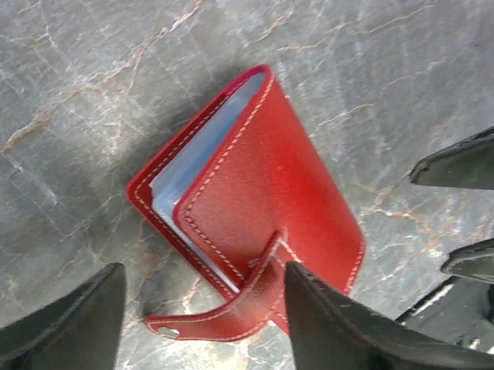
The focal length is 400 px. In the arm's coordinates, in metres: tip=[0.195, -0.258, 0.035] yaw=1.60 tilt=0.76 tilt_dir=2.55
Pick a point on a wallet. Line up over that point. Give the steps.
Wallet: pixel (233, 191)
Going straight down, the gripper lands at: (179, 254)
Gap right in the image ≈ 0.009 m
Gap up in the image ≈ 0.031 m
Image right, in the arm's axes = (cos(yaw), sin(yaw)) = (cos(1.60), sin(1.60)) = (-0.029, 1.000)
Image up, in the arm's axes = (-sin(yaw), cos(yaw)) = (-1.000, -0.029)
Move = gap right × image right + gap up × image up = 0.009 × (-0.029, 1.000) + 0.031 × (-1.000, -0.029) = (-0.031, 0.008) m
Target = tip + move = (0.195, -0.258) + (-0.031, 0.008) = (0.164, -0.250) m
Length of the move = √((-0.031)² + 0.008²) = 0.032 m
Lined up before moving (within 0.02 m)? 0.032 ≥ 0.02, so no
